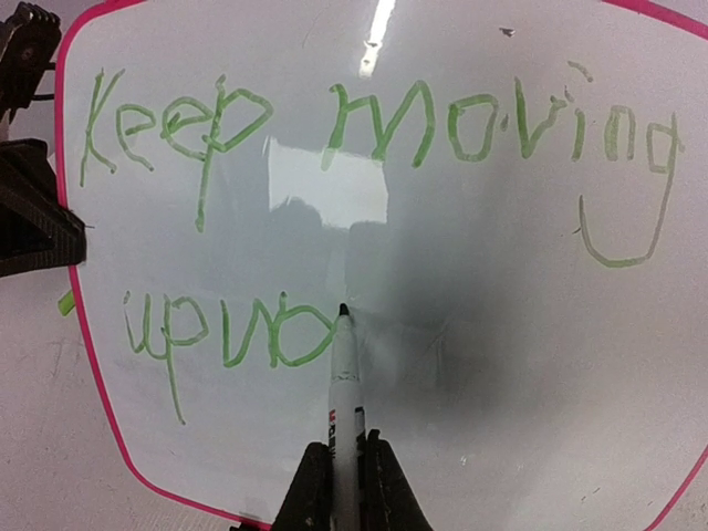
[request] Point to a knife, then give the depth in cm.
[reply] No knife in view.
